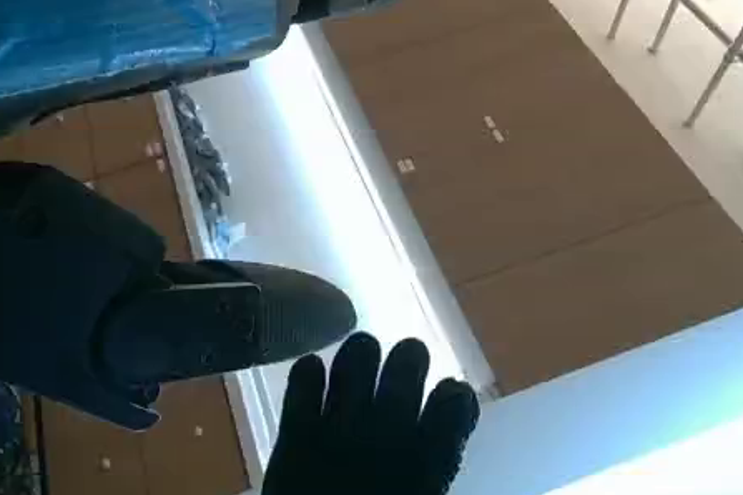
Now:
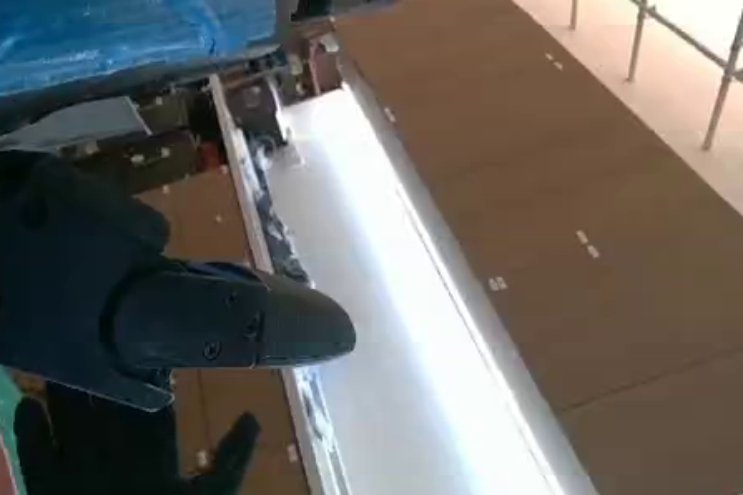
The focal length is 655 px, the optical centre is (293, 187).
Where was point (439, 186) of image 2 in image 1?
[354, 68]
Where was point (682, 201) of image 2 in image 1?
[584, 89]
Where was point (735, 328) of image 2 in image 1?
[619, 209]
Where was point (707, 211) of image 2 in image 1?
[605, 99]
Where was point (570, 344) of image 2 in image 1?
[471, 224]
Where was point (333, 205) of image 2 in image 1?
[246, 84]
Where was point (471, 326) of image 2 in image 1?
[379, 206]
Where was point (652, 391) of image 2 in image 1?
[540, 266]
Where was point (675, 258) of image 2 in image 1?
[573, 143]
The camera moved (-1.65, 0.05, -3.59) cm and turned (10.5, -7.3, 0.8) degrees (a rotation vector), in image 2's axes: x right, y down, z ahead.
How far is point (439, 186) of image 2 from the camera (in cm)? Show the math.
Match in image 1: (354, 68)
Lens distortion: small
Corrected for the turn = (354, 68) rotated by (-10.5, 7.3, -0.8) degrees = (437, 187)
Disparity in x = 437 − 439 = -2 px, too small to triangulate
Depth ≈ 241.2 cm
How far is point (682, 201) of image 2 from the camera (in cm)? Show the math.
Match in image 1: (584, 89)
Lens distortion: small
Corrected for the turn = (584, 89) rotated by (-10.5, 7.3, -0.8) degrees = (686, 203)
Disparity in x = 686 − 682 = 4 px, too small to triangulate
Depth ≈ 204.3 cm
